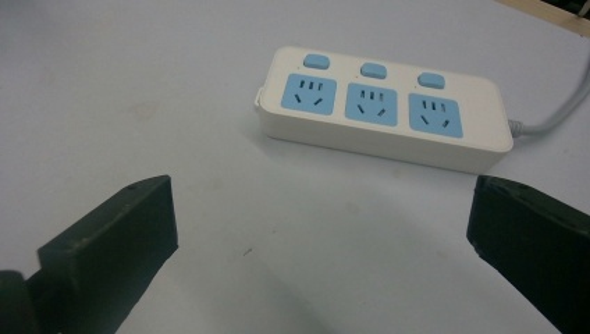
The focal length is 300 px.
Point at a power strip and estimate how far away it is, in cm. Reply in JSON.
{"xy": [386, 109], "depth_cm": 20.2}
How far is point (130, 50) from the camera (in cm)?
26.6
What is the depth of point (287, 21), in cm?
30.1
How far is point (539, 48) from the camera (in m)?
0.30
